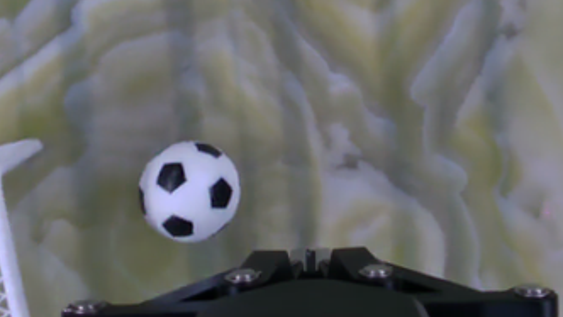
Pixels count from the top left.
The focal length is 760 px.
**The ball width in cm? Return JSON.**
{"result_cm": 3.4}

